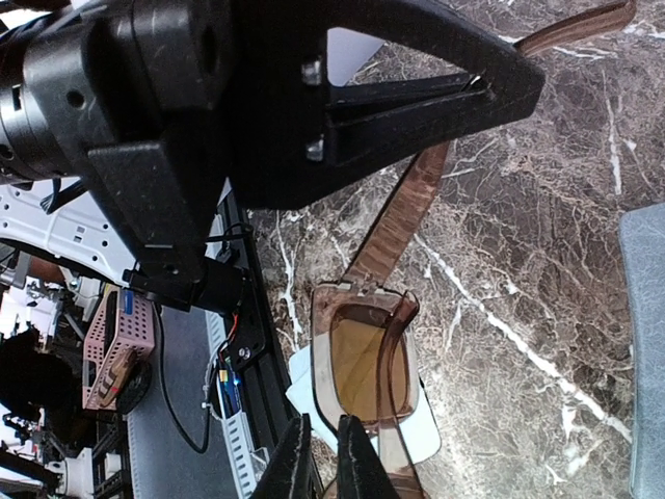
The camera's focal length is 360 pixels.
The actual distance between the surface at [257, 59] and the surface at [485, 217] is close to 23.5 centimeters.
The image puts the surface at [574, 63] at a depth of 22.5 centimeters.
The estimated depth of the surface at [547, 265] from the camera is 20.6 centimeters.
